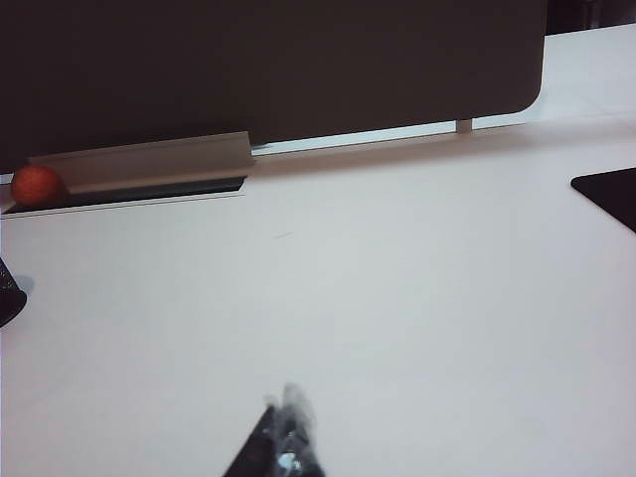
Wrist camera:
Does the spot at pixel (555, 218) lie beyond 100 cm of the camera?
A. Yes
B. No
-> B.
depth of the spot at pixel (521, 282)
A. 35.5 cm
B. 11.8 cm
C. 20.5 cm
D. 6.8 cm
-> A.
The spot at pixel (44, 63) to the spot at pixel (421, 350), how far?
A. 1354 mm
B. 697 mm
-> B.
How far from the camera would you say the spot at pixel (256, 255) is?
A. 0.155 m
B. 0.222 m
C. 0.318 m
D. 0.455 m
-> D.
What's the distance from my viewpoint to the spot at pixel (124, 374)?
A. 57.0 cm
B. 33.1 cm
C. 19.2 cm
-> B.
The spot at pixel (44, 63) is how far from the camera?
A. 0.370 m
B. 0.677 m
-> B.
